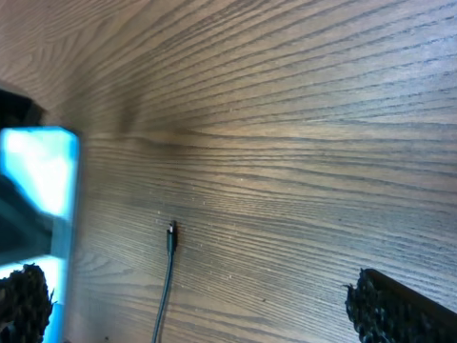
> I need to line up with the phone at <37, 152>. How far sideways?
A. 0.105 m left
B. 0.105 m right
A.
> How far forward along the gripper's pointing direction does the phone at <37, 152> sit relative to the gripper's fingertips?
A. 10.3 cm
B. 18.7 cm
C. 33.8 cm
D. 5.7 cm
A.
